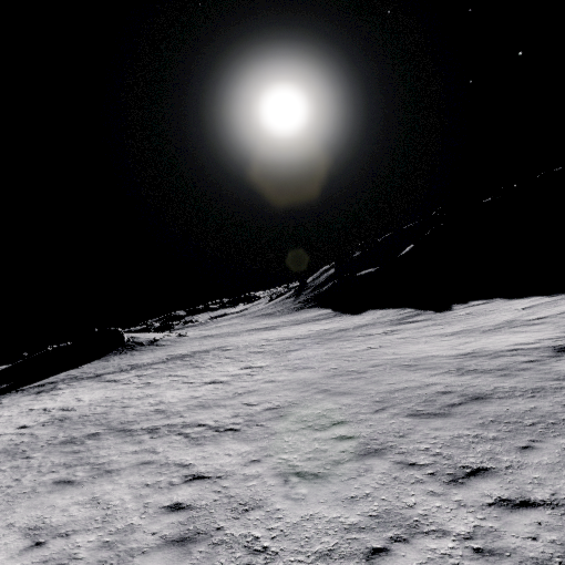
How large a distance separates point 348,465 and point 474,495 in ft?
8.35

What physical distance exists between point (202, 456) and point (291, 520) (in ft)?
13.2

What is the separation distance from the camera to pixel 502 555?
14.1 feet

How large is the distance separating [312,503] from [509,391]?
7221 mm

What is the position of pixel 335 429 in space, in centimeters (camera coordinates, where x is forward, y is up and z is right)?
(945, -411, 146)

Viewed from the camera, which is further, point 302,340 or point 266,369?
point 302,340

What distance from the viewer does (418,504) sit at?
565cm

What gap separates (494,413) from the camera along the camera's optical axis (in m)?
8.63

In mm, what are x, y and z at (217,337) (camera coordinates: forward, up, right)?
(46038, -7509, -8298)

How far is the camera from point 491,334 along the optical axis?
1845cm

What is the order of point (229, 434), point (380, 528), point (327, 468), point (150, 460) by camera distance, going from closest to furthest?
point (380, 528) < point (327, 468) < point (150, 460) < point (229, 434)

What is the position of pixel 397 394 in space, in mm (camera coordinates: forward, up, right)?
(11459, -3855, 3847)

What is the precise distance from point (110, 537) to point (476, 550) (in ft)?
19.4

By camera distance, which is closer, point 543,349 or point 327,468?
point 327,468

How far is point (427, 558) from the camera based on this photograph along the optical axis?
4.45 metres

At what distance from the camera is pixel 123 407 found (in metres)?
16.7

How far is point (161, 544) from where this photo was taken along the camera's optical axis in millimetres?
5658

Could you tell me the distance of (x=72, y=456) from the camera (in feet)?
35.4

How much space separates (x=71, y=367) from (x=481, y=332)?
40.6 meters

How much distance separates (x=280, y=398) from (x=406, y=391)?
469cm

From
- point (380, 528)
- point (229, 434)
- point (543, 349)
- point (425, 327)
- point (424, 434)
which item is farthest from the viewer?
point (425, 327)

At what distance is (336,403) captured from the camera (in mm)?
11629

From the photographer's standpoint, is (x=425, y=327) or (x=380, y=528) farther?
(x=425, y=327)
